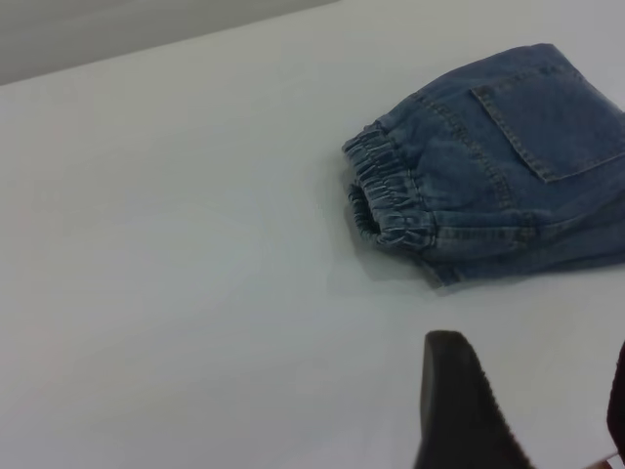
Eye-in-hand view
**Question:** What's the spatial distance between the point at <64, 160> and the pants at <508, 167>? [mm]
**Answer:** 409 millimetres

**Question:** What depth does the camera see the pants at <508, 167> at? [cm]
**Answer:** 50.6 centimetres

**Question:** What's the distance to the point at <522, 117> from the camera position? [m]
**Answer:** 0.537 metres

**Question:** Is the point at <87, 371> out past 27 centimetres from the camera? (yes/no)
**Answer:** yes

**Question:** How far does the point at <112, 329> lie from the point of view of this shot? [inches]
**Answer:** 18.7 inches

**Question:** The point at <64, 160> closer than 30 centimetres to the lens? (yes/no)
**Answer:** no

